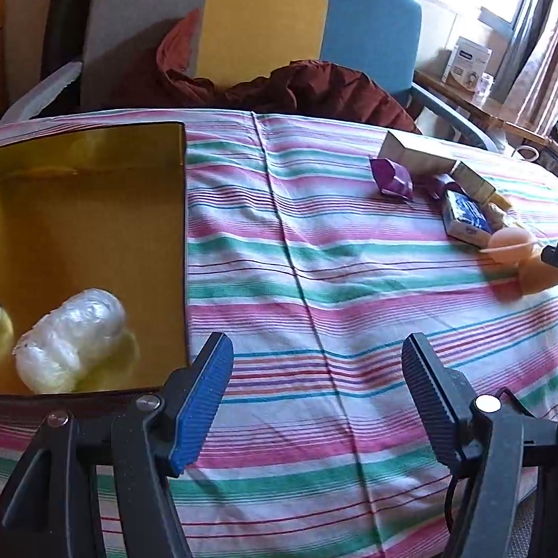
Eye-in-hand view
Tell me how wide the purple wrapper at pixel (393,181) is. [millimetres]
49 mm
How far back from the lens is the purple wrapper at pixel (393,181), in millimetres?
351 mm
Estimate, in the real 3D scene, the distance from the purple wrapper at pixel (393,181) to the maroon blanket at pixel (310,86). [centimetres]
40.8 cm
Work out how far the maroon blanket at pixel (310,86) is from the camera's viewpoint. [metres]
0.641 m
